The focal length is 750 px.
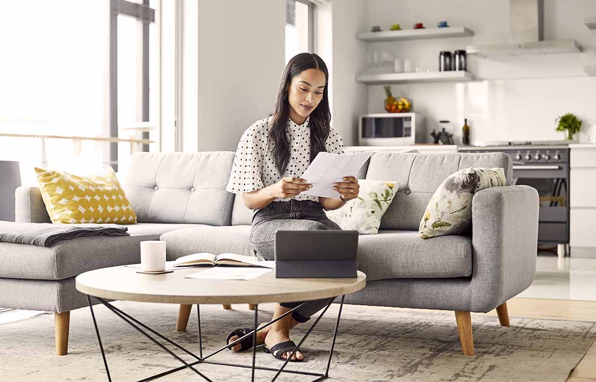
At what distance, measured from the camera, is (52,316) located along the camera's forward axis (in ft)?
11.5

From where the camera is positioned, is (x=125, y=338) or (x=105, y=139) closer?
(x=125, y=338)

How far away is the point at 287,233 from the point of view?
2.03m

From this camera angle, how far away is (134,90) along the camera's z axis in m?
5.21

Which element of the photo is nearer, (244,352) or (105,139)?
(244,352)

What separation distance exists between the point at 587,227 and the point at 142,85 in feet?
11.9

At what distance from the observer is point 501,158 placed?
3.30 metres

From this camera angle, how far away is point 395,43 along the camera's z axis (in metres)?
7.29

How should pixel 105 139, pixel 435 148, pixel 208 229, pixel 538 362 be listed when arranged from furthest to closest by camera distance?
pixel 435 148
pixel 105 139
pixel 208 229
pixel 538 362

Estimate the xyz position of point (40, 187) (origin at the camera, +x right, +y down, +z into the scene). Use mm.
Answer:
(-1196, -16, 3469)

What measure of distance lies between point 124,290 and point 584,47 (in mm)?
5818

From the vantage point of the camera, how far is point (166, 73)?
16.4 ft

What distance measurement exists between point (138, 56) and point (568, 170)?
3454mm

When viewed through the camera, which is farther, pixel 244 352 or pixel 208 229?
pixel 208 229

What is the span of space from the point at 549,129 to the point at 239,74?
9.89 ft

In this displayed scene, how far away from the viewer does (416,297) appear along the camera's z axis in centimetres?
280

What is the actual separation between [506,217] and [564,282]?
212cm

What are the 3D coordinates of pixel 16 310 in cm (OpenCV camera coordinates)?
(-141, 60, 375)

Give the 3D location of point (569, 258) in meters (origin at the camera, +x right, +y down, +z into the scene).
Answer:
(2.19, 0.54, 6.02)

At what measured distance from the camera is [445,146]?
6438mm

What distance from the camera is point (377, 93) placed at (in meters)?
7.43

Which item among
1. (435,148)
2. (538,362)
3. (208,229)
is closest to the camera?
(538,362)

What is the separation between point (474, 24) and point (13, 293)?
5.36 meters
